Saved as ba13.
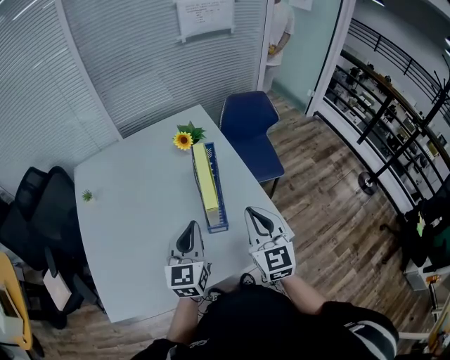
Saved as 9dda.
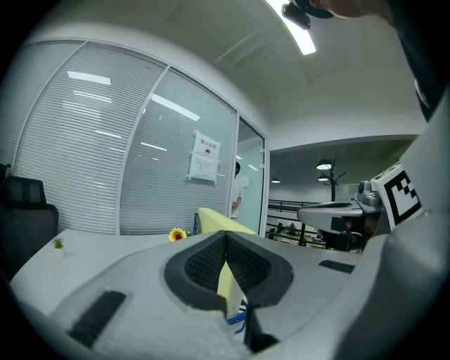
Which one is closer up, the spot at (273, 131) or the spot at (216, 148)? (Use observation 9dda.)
the spot at (216, 148)
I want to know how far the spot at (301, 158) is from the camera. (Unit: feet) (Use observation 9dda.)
13.3 feet
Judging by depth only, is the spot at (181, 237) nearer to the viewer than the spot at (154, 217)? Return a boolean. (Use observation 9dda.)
true
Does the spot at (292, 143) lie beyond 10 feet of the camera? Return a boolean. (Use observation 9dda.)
false
